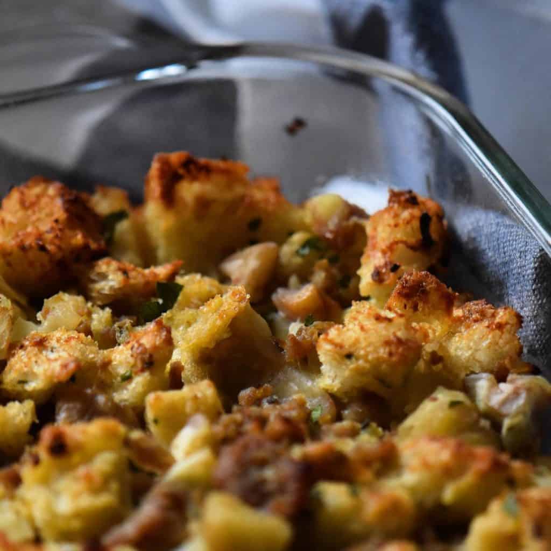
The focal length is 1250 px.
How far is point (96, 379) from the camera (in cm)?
25.2
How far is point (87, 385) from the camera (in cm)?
25.1
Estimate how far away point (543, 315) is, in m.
0.271
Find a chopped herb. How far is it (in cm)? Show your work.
Position in the image: (161, 302)
Edge pixels: (141, 320), (178, 283)
Size in pixels = √((178 - 141)² + (320 - 283)²) = 52 px
Actual size ≈ 1.2 cm
Distance from the camera = focal length × actual size / size in pixels = 1250 × 1.2 / 52 = 28.8 cm
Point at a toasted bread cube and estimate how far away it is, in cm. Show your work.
Position in the image: (211, 210)
Edge pixels: (145, 204), (301, 219)
Size in pixels = √((301 - 145)² + (219 - 204)²) = 157 px
Actual size ≈ 3.8 cm
Distance from the camera = focal length × actual size / size in pixels = 1250 × 3.8 / 157 = 30.3 cm
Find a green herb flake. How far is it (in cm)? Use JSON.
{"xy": [112, 224], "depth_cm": 30.6}
